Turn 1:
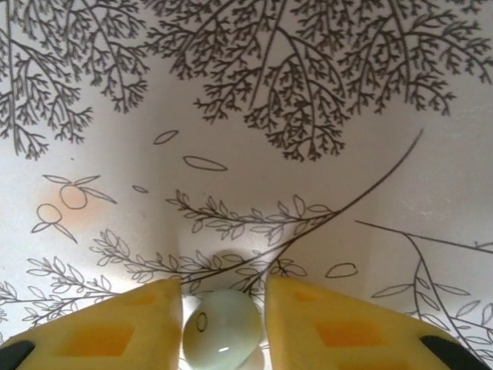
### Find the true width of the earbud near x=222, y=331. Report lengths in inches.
0.8 inches

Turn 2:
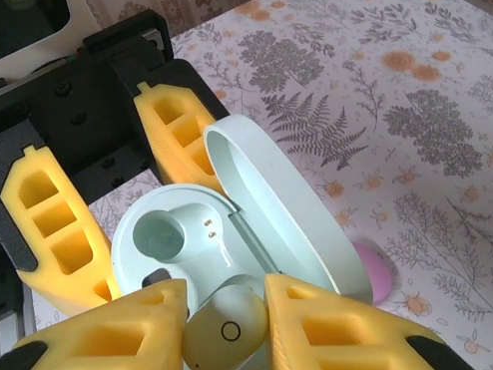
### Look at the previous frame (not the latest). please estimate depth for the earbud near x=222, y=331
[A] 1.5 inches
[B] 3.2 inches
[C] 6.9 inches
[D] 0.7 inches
[B] 3.2 inches

